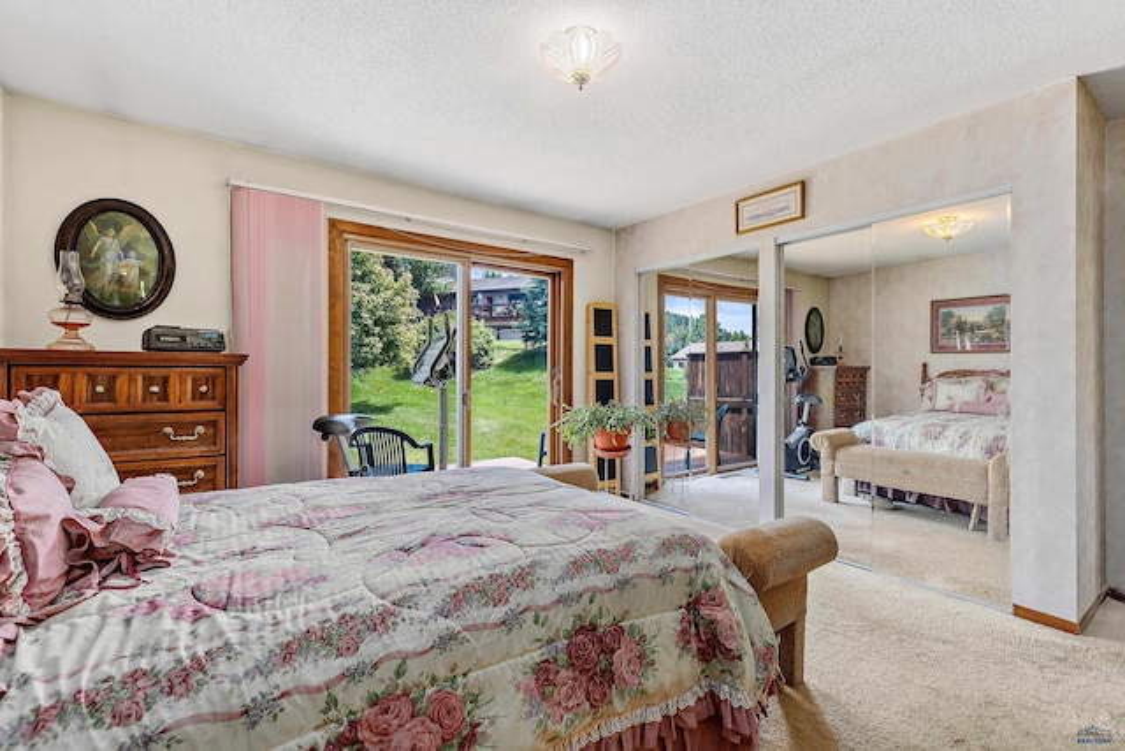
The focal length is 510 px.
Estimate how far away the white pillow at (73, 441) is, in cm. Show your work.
Opposite edges: (21, 392), (105, 496)
True span ≈ 36.7 cm
Span in pixels = √((105 − 21)² + (496 − 392)²) = 134 px
Distance = focal length × true span ÷ span in pixels = 510 × 36.7 ÷ 134 = 139.7 cm
